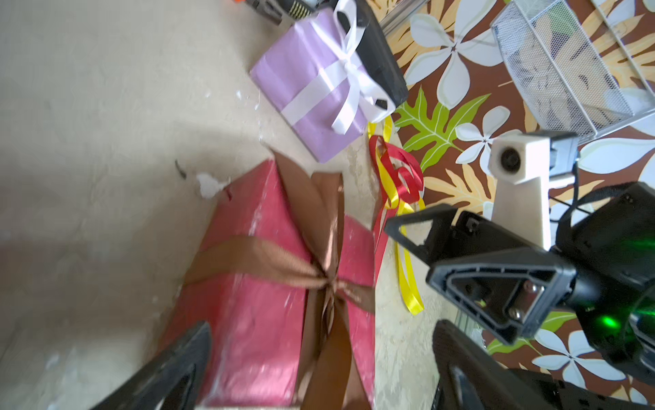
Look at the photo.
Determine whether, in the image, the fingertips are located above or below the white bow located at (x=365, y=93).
Below.
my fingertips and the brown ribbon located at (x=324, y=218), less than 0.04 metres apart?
No.
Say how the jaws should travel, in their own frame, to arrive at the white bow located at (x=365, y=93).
0.049 metres to the right, then 0.073 metres up, then 0.247 metres forward.
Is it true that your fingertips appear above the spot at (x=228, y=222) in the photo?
No.
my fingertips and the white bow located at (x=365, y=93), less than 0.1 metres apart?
No.
